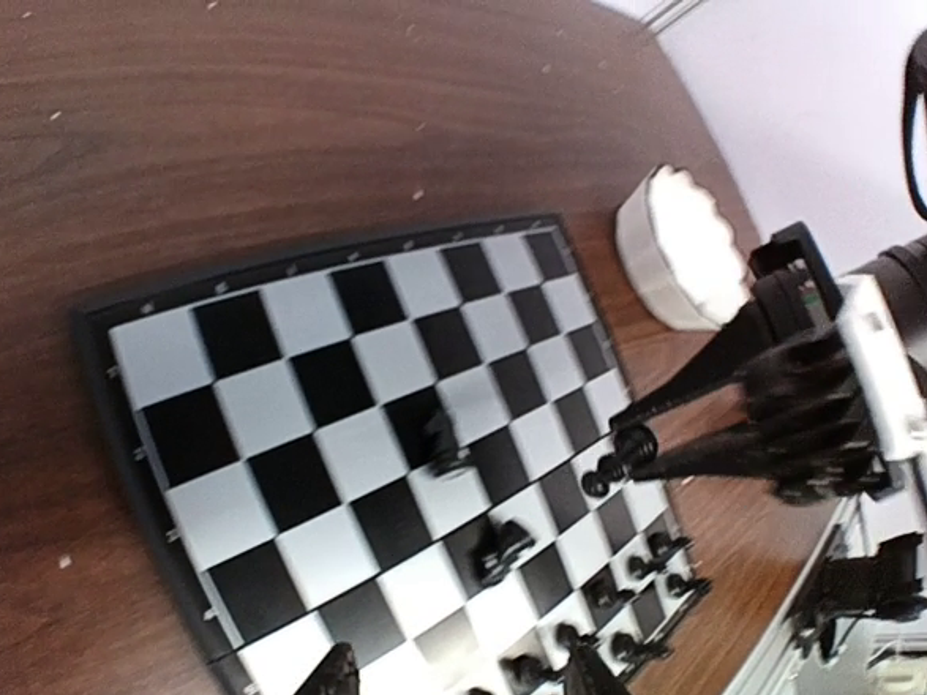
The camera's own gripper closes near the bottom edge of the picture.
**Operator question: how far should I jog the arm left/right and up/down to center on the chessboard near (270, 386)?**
Left by 7.6 cm and up by 0.7 cm

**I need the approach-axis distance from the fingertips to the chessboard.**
About 12.1 cm

